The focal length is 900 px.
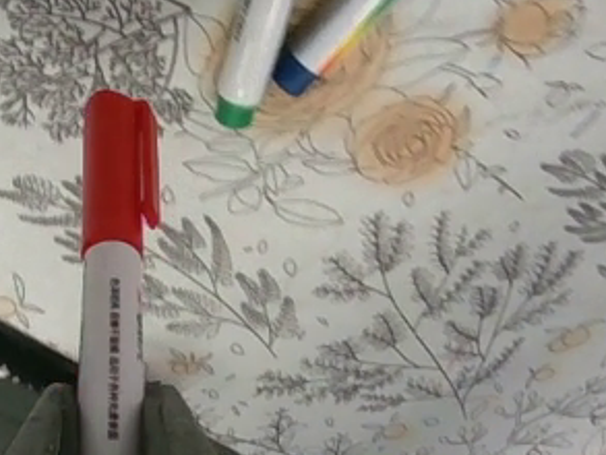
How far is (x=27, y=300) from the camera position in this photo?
23.9 centimetres

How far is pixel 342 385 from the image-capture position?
30.8 centimetres

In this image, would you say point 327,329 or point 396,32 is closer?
point 396,32

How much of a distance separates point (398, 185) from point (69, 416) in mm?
142

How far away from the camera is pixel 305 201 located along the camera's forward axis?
0.791 ft

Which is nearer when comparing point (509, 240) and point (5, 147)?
point (5, 147)

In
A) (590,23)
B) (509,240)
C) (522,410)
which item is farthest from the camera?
(522,410)

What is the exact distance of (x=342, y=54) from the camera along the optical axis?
0.199 m

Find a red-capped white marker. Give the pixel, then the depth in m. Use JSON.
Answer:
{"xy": [116, 226], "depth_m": 0.151}

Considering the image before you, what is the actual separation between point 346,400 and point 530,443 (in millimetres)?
94

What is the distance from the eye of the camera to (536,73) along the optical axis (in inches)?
9.11

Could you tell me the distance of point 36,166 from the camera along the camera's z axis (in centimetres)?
20.8

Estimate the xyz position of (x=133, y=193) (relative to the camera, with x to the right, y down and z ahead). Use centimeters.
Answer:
(-3.1, -0.6, 15.9)

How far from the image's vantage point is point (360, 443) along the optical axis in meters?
0.338

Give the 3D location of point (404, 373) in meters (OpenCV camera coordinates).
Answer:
(0.032, 0.049, 0.311)

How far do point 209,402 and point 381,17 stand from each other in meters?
0.144

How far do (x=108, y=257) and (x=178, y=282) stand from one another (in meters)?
0.104

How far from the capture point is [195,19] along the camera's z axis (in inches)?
7.61
